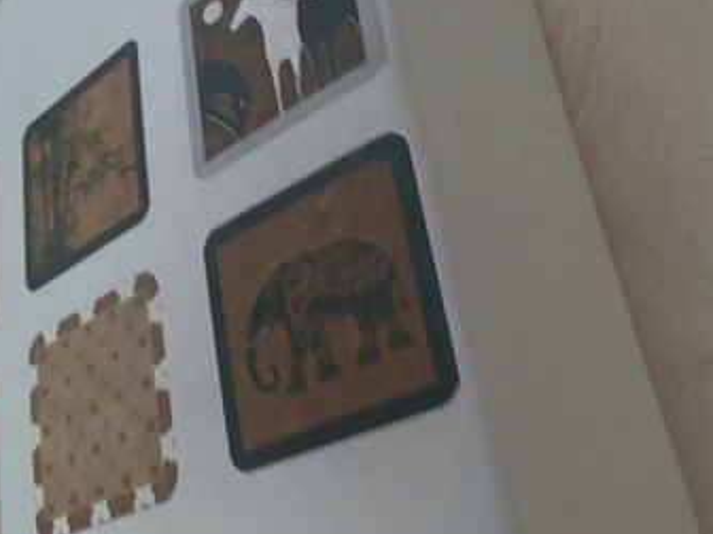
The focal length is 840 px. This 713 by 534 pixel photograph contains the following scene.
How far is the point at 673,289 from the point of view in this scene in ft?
0.564

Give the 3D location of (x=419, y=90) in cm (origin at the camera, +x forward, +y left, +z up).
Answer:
(11.8, -0.9, 2.4)

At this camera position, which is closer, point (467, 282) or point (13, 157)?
point (467, 282)

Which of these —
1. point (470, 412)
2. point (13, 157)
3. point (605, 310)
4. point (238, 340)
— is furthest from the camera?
point (13, 157)

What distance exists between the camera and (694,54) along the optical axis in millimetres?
181

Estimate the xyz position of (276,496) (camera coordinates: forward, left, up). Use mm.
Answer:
(113, 11, -32)

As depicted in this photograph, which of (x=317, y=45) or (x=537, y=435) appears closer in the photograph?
(x=537, y=435)

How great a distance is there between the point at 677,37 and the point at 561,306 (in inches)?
3.37

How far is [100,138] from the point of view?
0.159m

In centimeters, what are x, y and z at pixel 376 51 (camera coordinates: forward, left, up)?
(12.1, -0.3, 3.0)

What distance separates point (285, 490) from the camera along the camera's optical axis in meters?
0.112

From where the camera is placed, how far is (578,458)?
11.5 cm

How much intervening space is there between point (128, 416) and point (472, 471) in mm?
65

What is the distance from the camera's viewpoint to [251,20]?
0.456 feet

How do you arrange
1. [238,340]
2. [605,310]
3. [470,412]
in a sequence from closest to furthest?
[470,412] < [238,340] < [605,310]

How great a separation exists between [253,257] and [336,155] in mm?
20

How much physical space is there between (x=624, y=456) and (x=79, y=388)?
0.094m

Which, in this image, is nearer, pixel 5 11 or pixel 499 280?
pixel 499 280

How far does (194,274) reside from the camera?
134 mm

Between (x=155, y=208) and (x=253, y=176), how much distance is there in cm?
2.3

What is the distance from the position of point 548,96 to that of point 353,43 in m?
0.066

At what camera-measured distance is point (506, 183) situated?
130 millimetres

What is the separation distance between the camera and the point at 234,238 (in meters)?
0.130
